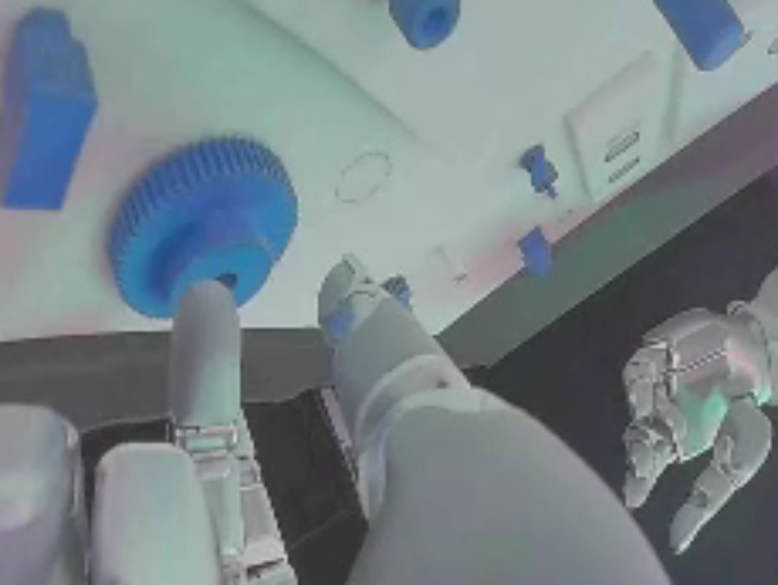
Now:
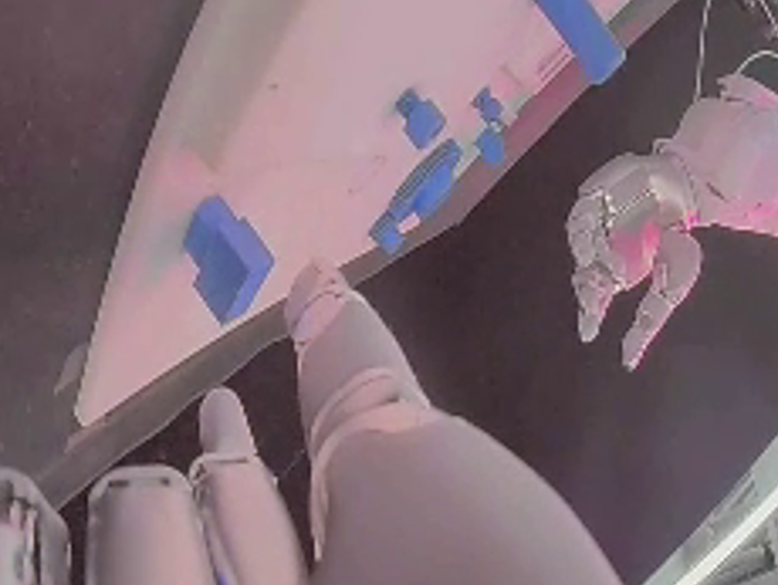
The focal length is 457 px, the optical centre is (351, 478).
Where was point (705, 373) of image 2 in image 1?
out of view
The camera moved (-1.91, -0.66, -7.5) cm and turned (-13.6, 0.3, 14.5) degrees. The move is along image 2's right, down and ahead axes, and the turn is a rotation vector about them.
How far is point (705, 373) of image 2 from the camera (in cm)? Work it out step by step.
In image 1: out of view, so can't triangulate
Depth ≈ 106.8 cm
